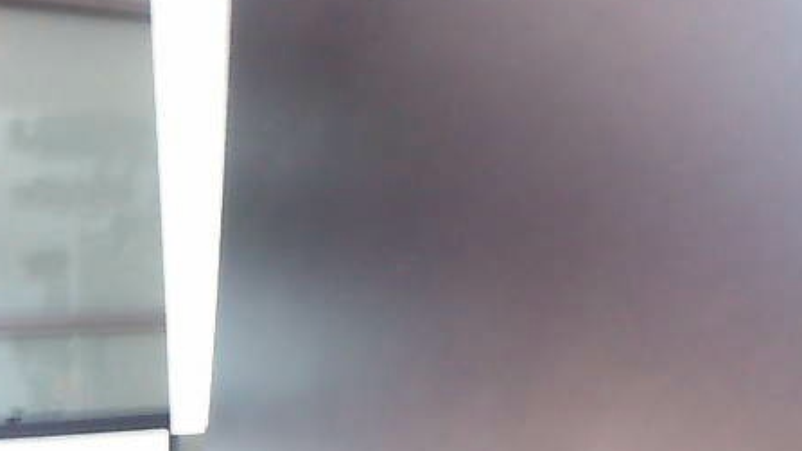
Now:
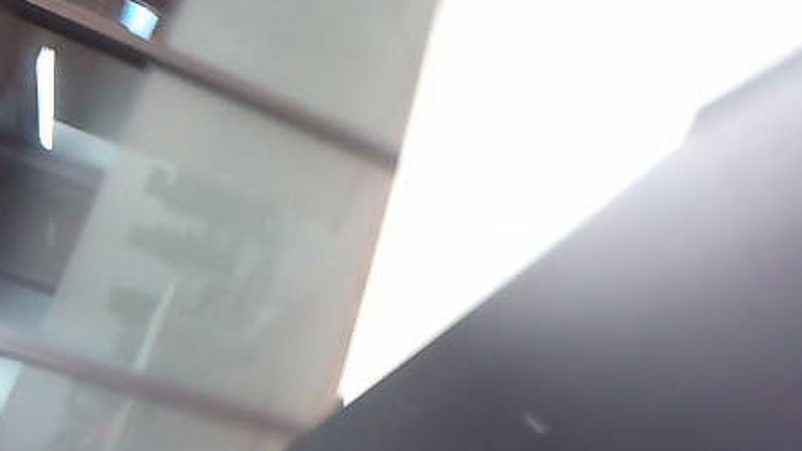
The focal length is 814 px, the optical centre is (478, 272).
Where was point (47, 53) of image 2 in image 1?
out of view
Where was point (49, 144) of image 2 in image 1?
out of view
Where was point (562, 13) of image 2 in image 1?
out of view
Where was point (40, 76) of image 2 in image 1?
out of view
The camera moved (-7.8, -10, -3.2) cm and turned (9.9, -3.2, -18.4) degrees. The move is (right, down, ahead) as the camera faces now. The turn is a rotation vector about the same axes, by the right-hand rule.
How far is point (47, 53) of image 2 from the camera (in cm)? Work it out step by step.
In image 1: out of view, so can't triangulate
Depth by eye ≈ 277.5 cm
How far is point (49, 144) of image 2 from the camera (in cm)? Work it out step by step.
In image 1: out of view, so can't triangulate
Depth by eye ≈ 274.5 cm
